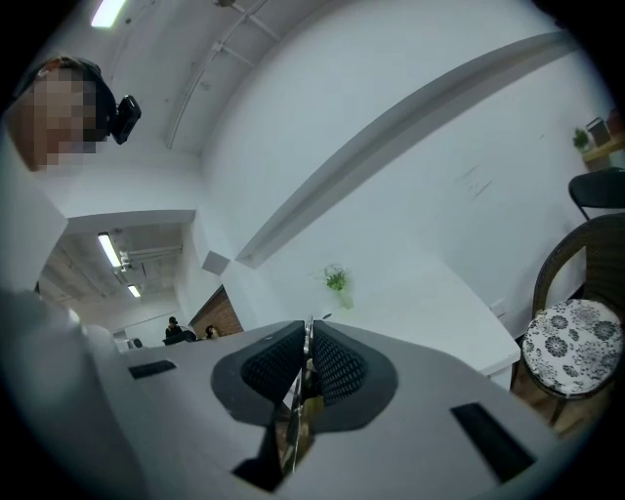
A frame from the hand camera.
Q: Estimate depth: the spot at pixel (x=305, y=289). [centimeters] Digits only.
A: 108.5
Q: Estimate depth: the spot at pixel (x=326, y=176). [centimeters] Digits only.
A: 82.5
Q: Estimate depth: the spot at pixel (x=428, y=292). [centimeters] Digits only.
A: 53.7
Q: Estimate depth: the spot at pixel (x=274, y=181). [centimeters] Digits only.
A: 89.5
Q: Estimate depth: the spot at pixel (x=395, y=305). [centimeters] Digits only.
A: 62.4
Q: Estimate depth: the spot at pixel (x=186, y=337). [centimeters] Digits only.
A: 111.2
